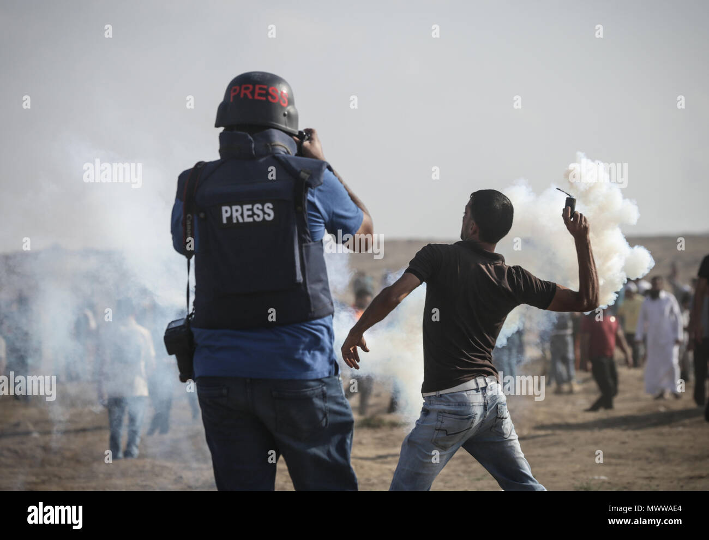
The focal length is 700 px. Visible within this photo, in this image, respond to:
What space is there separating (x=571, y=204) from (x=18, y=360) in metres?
8.52

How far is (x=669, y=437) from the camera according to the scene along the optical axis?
8859mm

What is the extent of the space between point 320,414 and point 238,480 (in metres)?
0.42

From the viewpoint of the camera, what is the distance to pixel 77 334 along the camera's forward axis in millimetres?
9234

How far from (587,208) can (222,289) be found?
9.32 ft

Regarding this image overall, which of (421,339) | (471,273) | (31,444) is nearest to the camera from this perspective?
(471,273)

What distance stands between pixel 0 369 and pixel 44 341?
3.34ft

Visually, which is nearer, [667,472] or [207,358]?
[207,358]

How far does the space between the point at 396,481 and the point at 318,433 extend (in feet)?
2.33

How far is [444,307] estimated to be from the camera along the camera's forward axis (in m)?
3.28

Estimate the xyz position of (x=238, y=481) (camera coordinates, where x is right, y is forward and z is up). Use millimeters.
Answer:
(-444, 2699, -813)

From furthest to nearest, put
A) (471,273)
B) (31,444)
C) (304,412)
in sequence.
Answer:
(31,444) > (471,273) > (304,412)

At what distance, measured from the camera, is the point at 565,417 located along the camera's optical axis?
10.8 metres

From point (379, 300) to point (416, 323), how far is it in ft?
9.51

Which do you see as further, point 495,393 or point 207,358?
point 495,393

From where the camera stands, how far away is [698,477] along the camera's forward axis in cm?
680

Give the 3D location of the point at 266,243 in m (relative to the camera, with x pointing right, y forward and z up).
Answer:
(-0.33, 2.64, 0.10)

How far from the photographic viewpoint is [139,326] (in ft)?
25.7

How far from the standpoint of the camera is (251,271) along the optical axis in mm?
2652

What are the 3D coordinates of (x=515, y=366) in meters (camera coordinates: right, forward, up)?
(2.75, 12.00, -1.64)

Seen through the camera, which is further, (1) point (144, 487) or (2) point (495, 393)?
(1) point (144, 487)

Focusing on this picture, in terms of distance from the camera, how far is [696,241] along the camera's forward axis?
214 ft

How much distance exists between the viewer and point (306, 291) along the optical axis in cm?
267
